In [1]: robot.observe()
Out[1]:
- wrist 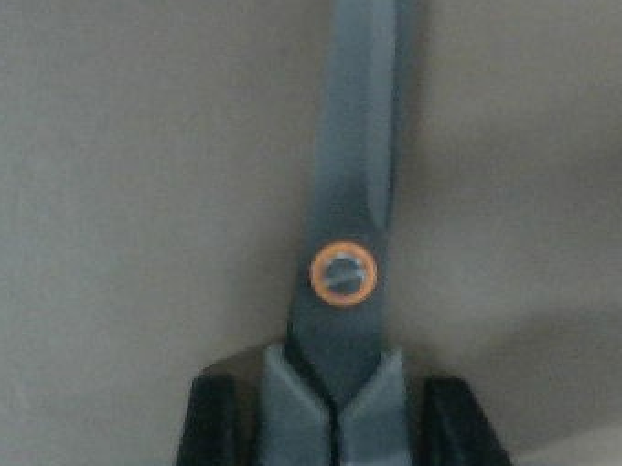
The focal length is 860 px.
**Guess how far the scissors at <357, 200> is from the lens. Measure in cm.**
Maybe 14.3 cm.

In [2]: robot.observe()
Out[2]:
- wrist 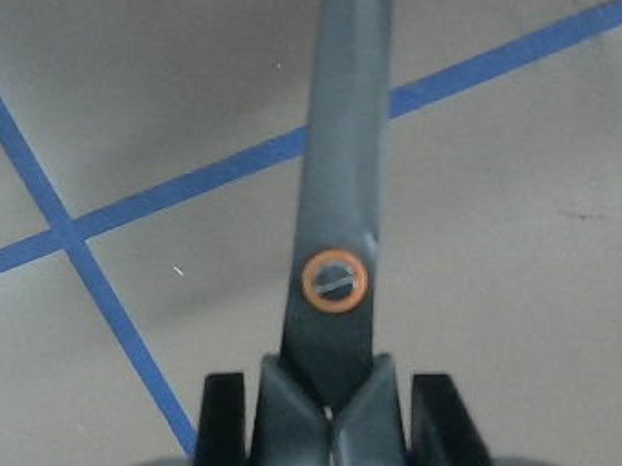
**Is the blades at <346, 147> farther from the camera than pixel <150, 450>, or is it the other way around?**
I think pixel <150, 450>.

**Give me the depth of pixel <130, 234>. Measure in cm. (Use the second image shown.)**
Roughly 34.2 cm from the viewpoint.

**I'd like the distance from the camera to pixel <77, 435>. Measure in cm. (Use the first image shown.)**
Maybe 15.5 cm.

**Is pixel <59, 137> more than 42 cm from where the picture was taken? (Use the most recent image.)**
No

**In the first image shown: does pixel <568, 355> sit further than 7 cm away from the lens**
Yes

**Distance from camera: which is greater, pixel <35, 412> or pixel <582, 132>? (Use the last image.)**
That would be pixel <35, 412>.

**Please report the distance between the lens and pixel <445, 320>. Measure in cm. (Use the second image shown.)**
That's 35.0 cm.

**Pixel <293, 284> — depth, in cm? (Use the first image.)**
About 14.8 cm.

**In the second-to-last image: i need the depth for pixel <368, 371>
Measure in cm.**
It's roughly 14.6 cm from the lens.

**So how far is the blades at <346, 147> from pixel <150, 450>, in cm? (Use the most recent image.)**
I get 27.8 cm.

